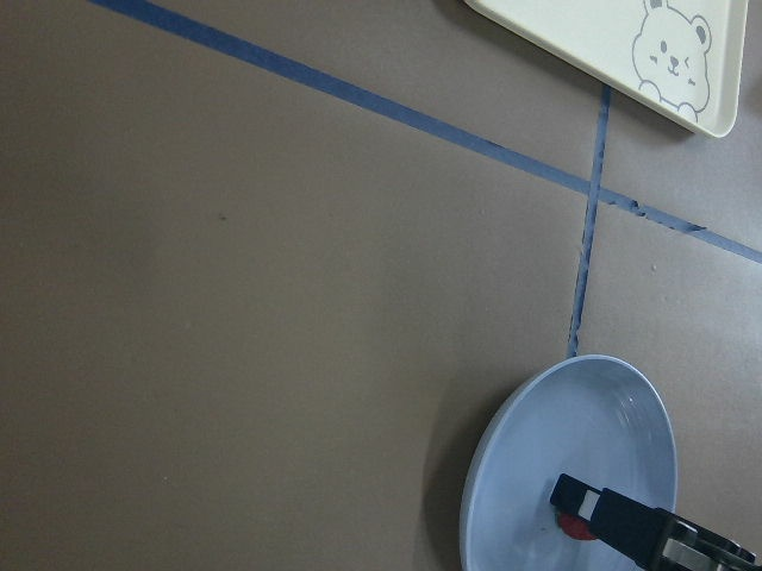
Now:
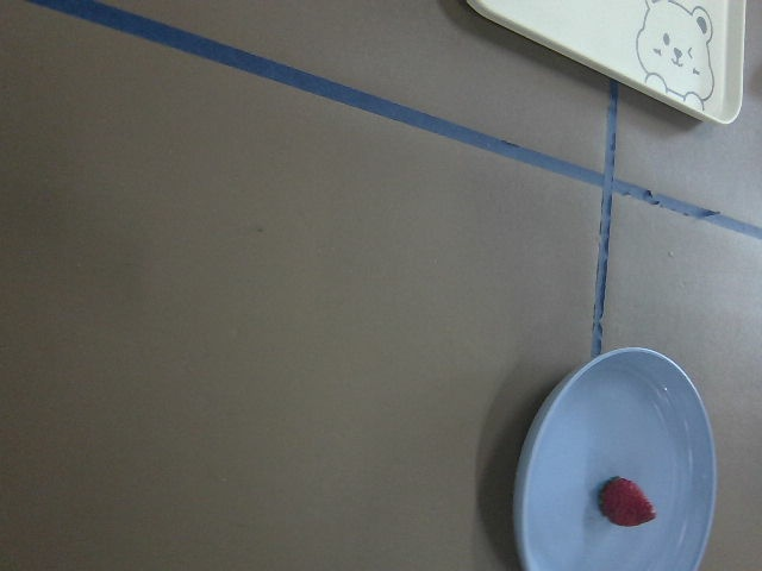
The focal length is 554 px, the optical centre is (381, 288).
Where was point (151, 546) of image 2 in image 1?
[87, 542]
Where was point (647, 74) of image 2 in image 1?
[641, 81]
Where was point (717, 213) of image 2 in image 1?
[704, 229]
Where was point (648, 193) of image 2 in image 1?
[634, 204]
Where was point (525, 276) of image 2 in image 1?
[501, 282]
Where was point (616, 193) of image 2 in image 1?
[601, 201]
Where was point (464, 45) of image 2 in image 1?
[453, 39]
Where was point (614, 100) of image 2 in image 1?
[606, 106]
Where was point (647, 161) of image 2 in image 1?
[635, 171]
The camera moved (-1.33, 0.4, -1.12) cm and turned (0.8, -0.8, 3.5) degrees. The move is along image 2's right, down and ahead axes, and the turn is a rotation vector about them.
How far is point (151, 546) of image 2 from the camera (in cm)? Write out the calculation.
Same point in image 1: (87, 542)
Lens distortion: small
With the camera's turn undone = (87, 542) rotated by (-0.8, 0.8, -3.5) degrees = (111, 567)
Shift in x = 111 − 151 = -40 px
Pixels from centre = 111 − 381 = -270 px
Depth = (focal length × move right − pixels from centre × move ahead) / shift = (554 × (-1.33) − (-270) × (-1.12)) / (-40) = (-736.82 − 302.4) / (-40) = -1039.22 / (-40) = 26.0 cm
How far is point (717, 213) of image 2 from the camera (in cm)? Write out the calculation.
Same point in image 1: (704, 229)
Lens distortion: small
With the camera's turn undone = (704, 229) rotated by (-0.8, 0.8, -3.5) degrees = (710, 216)
Shift in x = 710 − 717 = -7 px, too small to triangulate
Estimated depth ≈ 47.1 cm
